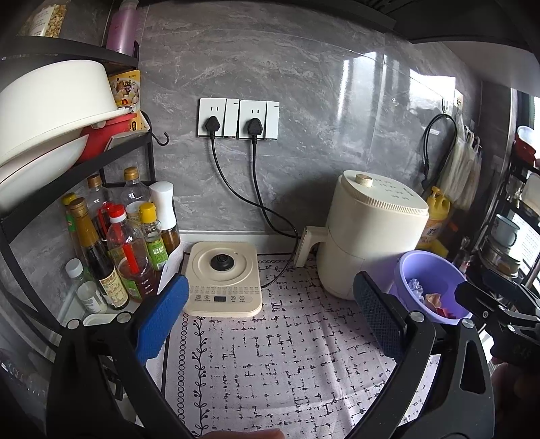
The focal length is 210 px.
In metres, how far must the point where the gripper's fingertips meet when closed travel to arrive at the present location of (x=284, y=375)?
0.287

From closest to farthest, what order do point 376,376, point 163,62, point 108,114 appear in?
point 108,114 < point 376,376 < point 163,62

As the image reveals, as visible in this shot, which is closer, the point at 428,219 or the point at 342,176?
the point at 342,176

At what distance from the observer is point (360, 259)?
0.375m

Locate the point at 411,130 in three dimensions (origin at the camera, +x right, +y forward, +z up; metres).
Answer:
(0.425, 0.475, 0.256)

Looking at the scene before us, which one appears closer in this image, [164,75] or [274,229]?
[164,75]

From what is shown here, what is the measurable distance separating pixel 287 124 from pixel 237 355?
48.8 centimetres

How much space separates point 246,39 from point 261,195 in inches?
15.17

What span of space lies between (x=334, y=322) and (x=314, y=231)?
20.9 cm

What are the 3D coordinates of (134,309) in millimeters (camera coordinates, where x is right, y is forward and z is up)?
(-293, 350, -202)

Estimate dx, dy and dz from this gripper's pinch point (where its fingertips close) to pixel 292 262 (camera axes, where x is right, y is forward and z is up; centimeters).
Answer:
(6.3, 42.2, -9.1)

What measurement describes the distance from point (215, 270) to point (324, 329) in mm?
277

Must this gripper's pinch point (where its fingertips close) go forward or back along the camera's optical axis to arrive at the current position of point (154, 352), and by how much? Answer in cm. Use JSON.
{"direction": "back", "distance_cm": 6.3}

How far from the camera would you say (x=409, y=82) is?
1.308 feet

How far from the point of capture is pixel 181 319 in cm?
35.9

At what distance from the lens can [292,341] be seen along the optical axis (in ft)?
1.143

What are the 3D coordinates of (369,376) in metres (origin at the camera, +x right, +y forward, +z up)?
(0.189, 0.269, -0.301)

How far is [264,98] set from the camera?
0.402 metres

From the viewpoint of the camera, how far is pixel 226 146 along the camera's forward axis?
44.6cm

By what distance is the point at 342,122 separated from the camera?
0.451 metres

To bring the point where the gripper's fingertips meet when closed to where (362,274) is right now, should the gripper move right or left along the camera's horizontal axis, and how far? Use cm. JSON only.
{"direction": "right", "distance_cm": 5.1}

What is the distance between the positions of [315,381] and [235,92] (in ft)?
1.928

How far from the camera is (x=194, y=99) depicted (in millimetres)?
379

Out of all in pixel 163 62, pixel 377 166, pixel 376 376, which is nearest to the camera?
pixel 376 376

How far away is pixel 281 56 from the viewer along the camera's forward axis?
35.5 cm

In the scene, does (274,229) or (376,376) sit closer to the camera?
(376,376)

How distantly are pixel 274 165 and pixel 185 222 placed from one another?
277 millimetres
